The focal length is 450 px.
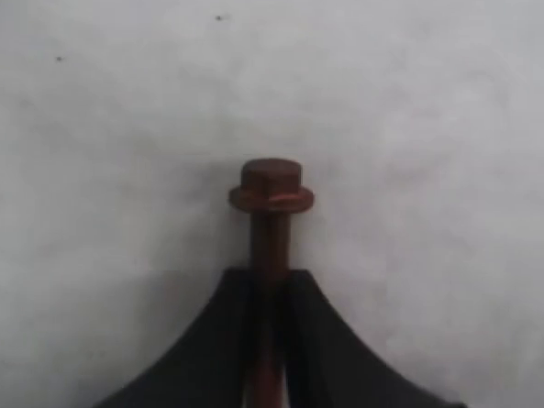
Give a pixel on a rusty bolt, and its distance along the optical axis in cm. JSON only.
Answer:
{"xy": [272, 194], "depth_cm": 10.1}

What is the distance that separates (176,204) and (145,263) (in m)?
0.018

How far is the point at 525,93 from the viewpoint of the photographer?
0.123 metres

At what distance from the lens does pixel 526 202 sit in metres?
0.132

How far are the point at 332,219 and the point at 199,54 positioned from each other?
0.055 m

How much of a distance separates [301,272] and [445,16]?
0.245 feet

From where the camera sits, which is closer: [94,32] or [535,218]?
[94,32]

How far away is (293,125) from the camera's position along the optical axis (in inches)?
4.51

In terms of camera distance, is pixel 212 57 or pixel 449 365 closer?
pixel 212 57

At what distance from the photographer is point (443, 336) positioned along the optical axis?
5.55 inches

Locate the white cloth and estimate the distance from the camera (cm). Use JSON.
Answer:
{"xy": [112, 117], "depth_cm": 10.7}

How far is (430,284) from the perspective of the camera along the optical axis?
5.31 inches

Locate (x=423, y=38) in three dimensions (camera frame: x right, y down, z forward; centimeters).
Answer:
(3.9, -4.2, 11.4)

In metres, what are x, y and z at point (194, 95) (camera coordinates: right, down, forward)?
(-0.019, -0.026, 0.109)

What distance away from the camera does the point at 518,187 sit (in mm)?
131

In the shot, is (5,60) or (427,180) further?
(427,180)

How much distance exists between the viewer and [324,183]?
120mm

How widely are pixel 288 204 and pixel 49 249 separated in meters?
0.061

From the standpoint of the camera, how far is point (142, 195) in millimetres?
113
